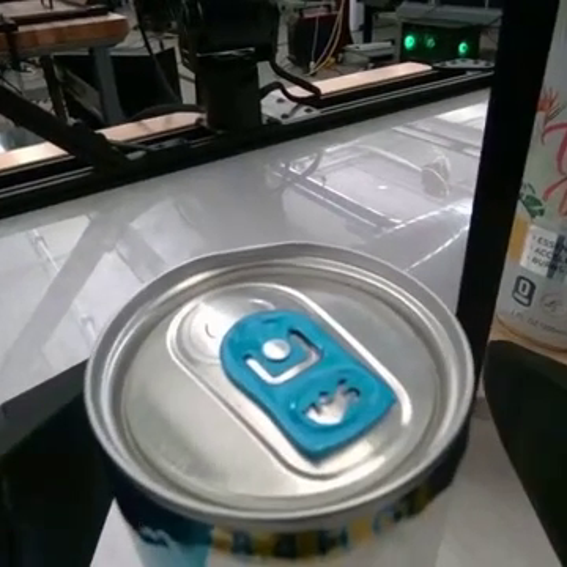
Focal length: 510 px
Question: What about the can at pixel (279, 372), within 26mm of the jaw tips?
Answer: no

